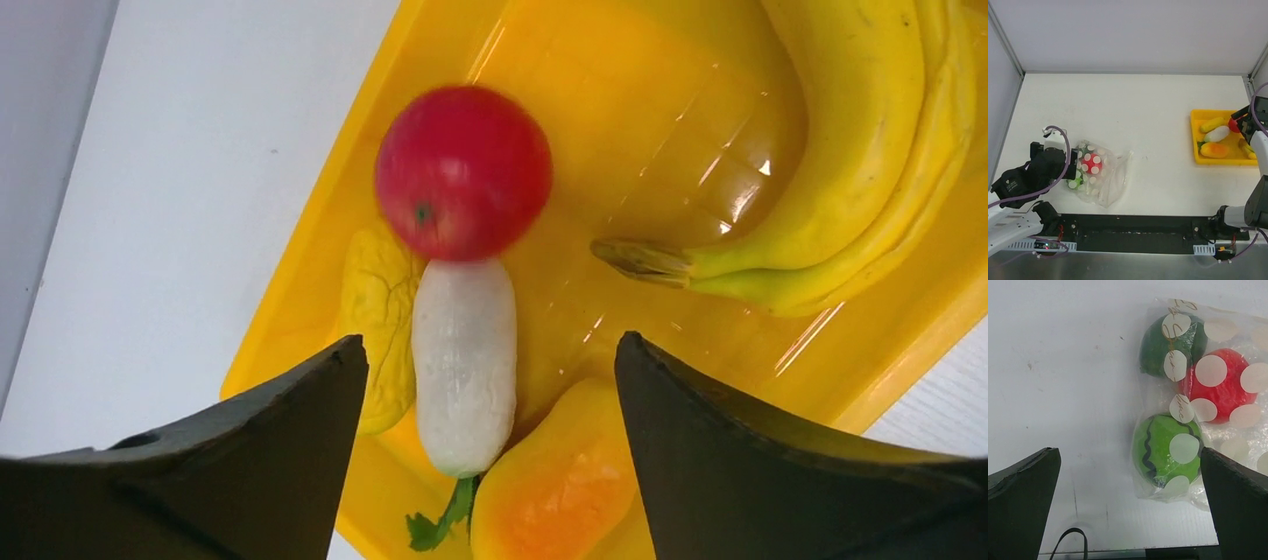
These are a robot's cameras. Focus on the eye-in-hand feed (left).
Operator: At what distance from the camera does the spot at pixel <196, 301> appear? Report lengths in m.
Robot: It's roughly 0.38m from the lens.
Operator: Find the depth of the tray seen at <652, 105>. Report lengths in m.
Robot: Somewhere near 0.24m.
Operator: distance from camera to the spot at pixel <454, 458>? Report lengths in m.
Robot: Roughly 0.24m.
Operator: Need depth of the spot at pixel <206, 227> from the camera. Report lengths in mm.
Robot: 370mm from the camera.
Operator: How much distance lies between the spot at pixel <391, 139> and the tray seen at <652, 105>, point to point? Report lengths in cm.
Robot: ~13cm
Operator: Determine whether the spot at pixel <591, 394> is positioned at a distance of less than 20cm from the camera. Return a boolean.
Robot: false
